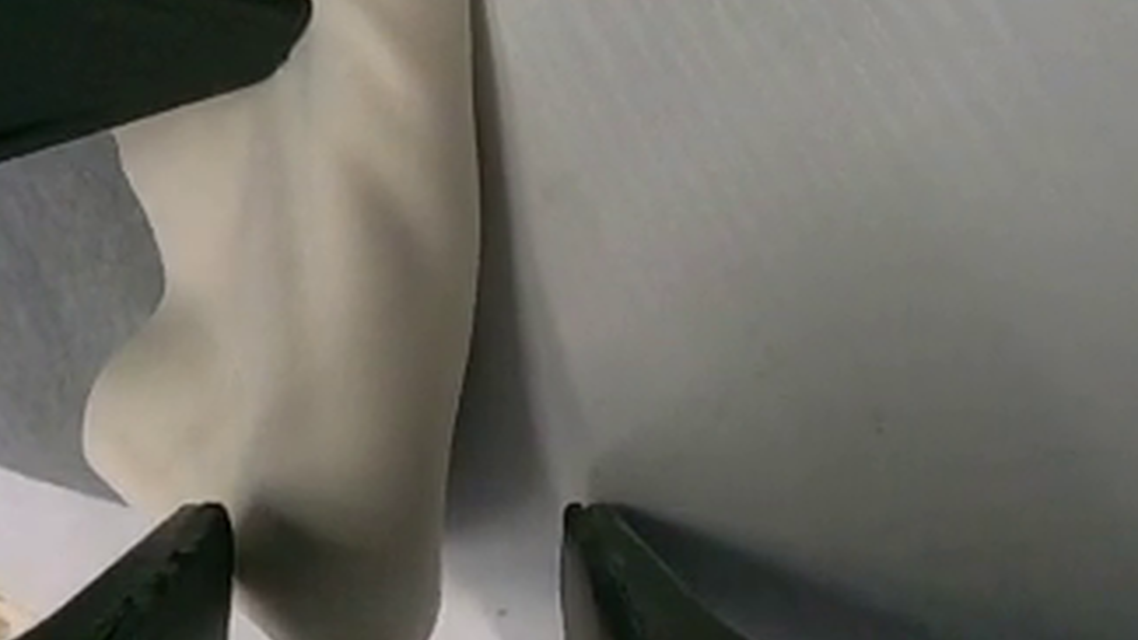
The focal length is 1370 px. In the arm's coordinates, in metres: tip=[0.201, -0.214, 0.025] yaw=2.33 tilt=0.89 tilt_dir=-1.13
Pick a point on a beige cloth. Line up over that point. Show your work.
Beige cloth: at (337, 250)
Where the gripper would land: (406, 519)
Gap right in the image ~ -0.009 m
Gap up in the image ~ 0.029 m
Image right, in the arm's axes = (cos(yaw), sin(yaw)) = (cos(2.33), sin(2.33)) = (-0.688, 0.725)
Image up, in the arm's axes = (-sin(yaw), cos(yaw)) = (-0.725, -0.688)
Move = gap right * image right + gap up * image up = -0.009 * (-0.688, 0.725) + 0.029 * (-0.725, -0.688) = (-0.015, -0.026) m
Target = tip + move = (0.201, -0.214) + (-0.015, -0.026) = (0.186, -0.240) m
Distance to move = sqrt((-0.015)**2 + (-0.026)**2) = 0.030 m
Lined up before moving (within 0.02 m)? 0.030 >= 0.02, so no
